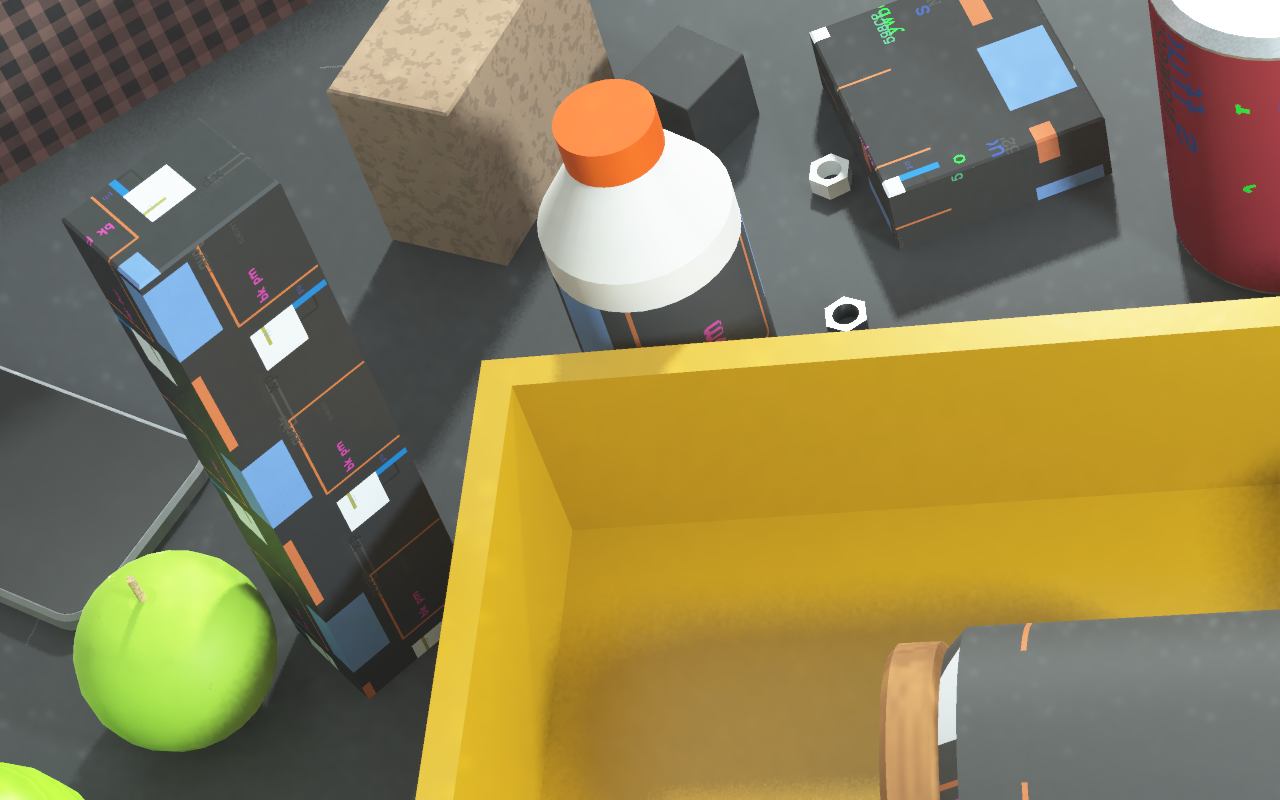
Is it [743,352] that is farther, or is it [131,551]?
[131,551]

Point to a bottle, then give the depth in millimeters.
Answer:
(645, 230), 791 millimeters

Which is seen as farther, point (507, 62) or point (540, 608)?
point (507, 62)

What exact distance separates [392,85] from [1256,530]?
12.03 inches

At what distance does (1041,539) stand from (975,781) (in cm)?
15.1

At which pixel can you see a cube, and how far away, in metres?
(698,88), 0.923 metres

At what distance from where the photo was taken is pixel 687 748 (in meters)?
0.795

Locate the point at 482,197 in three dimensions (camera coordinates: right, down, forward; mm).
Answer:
(-51, -66, 908)

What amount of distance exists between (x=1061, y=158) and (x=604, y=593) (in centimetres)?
20.4

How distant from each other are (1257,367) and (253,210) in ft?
0.910

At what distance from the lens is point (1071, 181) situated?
895mm

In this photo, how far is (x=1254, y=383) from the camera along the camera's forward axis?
0.770 metres

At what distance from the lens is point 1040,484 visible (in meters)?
0.815

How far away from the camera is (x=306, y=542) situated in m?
0.779

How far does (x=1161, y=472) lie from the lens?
0.806 m

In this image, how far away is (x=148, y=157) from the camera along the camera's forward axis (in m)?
0.718

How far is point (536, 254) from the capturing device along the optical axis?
0.933m

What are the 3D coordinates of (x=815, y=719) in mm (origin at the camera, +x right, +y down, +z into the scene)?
(50, 91, 792)

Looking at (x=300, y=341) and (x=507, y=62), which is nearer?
(x=300, y=341)
